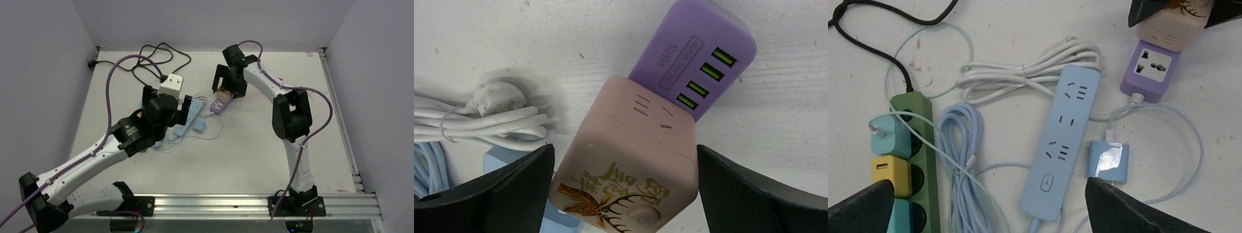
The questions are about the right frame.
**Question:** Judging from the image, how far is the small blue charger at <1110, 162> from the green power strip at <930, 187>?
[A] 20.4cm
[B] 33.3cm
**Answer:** A

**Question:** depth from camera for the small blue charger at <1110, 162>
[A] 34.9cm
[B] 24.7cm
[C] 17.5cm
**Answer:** A

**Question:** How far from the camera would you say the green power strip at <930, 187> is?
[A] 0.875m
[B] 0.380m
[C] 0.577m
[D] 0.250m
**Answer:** B

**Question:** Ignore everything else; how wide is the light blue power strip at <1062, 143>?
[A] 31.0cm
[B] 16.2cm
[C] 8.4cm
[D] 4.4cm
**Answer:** D

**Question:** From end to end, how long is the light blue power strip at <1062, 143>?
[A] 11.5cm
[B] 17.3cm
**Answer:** B

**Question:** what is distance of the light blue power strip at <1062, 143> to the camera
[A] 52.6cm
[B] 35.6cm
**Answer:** B

